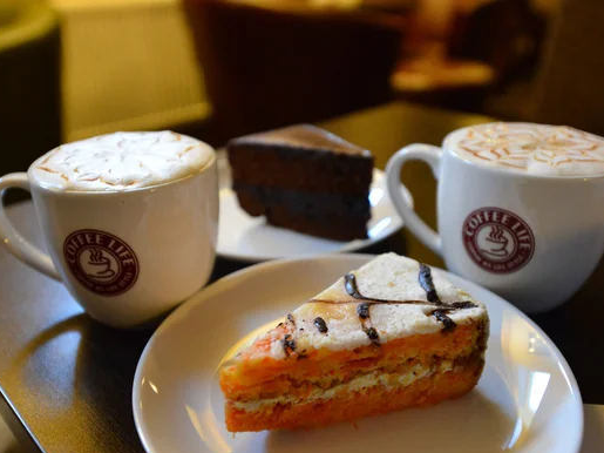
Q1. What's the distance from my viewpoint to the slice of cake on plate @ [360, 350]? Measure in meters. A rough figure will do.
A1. 0.35 meters.

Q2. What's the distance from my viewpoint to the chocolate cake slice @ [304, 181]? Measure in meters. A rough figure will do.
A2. 0.54 meters.

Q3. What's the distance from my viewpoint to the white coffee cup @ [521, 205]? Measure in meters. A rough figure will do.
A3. 0.38 meters.

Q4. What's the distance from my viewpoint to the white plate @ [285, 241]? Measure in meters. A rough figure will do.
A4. 0.51 meters.

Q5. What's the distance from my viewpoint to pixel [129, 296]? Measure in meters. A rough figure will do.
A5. 0.38 meters.

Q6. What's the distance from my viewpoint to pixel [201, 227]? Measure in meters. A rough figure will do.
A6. 0.40 meters.

